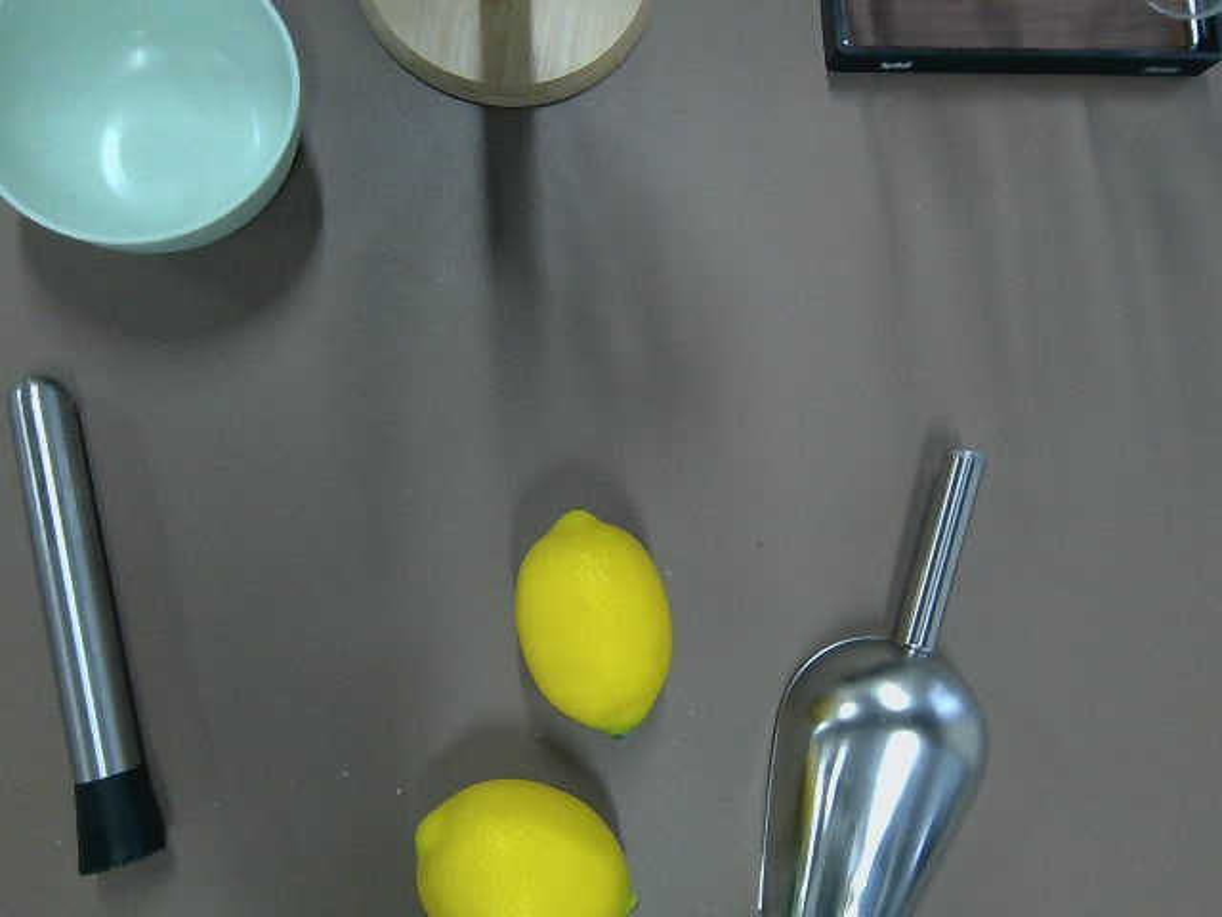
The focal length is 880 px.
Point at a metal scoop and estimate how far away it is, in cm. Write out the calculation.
Position in the image: (881, 740)
Edge pixels: (793, 677), (971, 693)
Size in the image = √((971 − 793)² + (693 − 677)²) = 179 px
True size ≈ 7.9 cm
Distance = focal length × true size / size in the image = 880 × 7.9 / 179 = 38.8 cm
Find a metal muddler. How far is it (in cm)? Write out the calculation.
Position in the image: (121, 830)
Edge pixels: (50, 381), (123, 863)
Size in the image = √((123 − 50)² + (863 − 381)²) = 487 px
True size ≈ 20.2 cm
Distance = focal length × true size / size in the image = 880 × 20.2 / 487 = 36.5 cm
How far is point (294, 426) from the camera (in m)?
0.404
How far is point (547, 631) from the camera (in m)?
0.351
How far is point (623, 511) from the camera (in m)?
0.413
